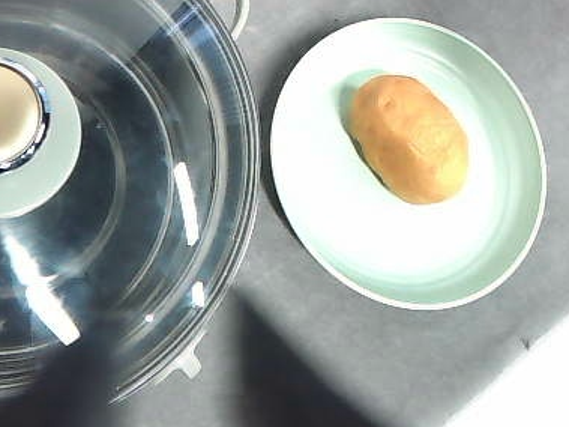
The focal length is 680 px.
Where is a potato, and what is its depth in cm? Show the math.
Position in the image: (412, 139)
Edges: (359, 89), (459, 189)
Apparent size = √((459 − 359)² + (189 − 89)²) = 141 px
Physical size ≈ 9.2 cm
Distance from the camera = focal length × physical size ÷ apparent size = 680 × 9.2 ÷ 141 = 44.4 cm
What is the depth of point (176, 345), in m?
0.312
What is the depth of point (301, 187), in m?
0.476
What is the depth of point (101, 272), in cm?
40.5
